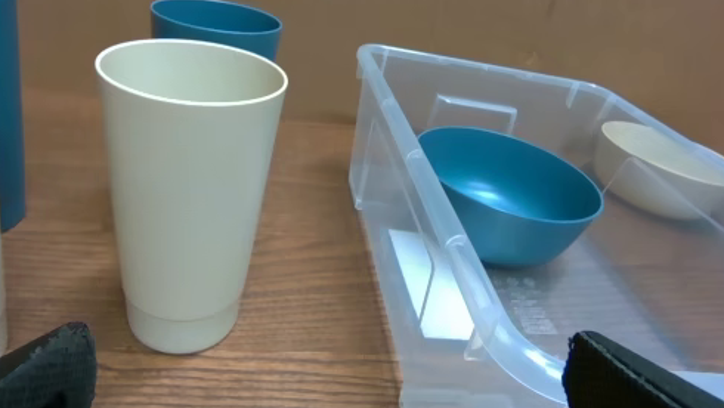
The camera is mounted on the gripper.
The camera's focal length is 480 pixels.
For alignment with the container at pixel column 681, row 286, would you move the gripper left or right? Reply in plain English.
Aligning the TCP with the container at pixel column 681, row 286 requires a shift to the right.
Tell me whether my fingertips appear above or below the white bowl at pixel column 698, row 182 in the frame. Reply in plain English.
In the frame, the fingertips are below the white bowl at pixel column 698, row 182.
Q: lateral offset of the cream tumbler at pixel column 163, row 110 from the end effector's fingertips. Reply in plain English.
To line the gripper up with the cream tumbler at pixel column 163, row 110, it needs to move 7 centimetres to the left.
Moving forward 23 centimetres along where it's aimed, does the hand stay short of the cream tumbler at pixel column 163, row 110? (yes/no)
no
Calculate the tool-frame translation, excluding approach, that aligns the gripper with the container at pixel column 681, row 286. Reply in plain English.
To line the gripper up with the container at pixel column 681, row 286 in its own frame, it should move 28 centimetres to the right and 17 centimetres down.
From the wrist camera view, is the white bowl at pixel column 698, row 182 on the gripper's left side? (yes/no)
no
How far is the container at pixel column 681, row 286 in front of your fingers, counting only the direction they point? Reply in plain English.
The axial distance from the jaws to the container at pixel column 681, row 286 is 23 centimetres.
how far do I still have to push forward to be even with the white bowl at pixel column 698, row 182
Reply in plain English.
Looking down the gripper's axis, the fingertips are behind the white bowl at pixel column 698, row 182 by 27 centimetres.
